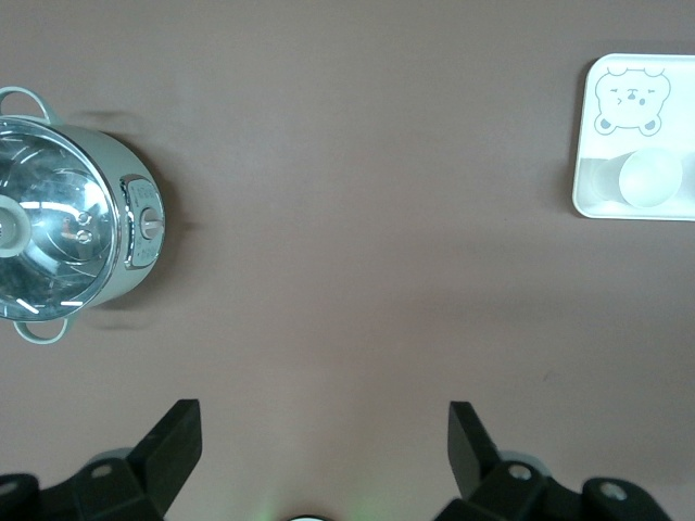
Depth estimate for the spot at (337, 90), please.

587 millimetres

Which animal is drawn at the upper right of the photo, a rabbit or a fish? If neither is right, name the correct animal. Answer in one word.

Bear

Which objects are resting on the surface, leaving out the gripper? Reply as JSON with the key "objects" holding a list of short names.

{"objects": ["electric cooking pot", "tray", "cup"]}

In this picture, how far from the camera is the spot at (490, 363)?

655 millimetres

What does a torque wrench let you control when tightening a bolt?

It lets you control how much turning force is applied to the bolt.

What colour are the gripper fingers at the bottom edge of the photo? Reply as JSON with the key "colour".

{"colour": "black"}

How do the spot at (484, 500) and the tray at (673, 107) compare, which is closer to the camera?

the spot at (484, 500)

